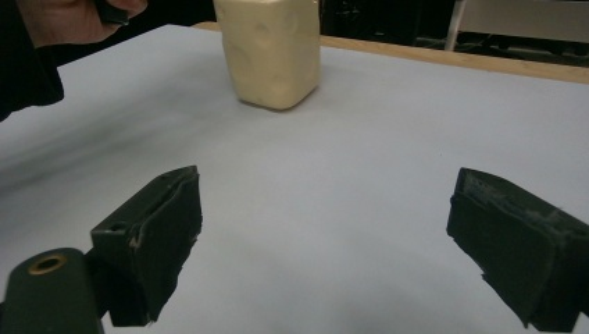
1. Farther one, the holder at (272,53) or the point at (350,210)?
The holder at (272,53)
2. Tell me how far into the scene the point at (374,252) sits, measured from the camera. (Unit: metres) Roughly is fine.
Roughly 0.19m
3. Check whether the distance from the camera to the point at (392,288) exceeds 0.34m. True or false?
False
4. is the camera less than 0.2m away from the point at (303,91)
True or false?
False
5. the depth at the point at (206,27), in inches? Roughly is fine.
Roughly 25in
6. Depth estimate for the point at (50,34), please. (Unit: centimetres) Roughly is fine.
Roughly 23cm
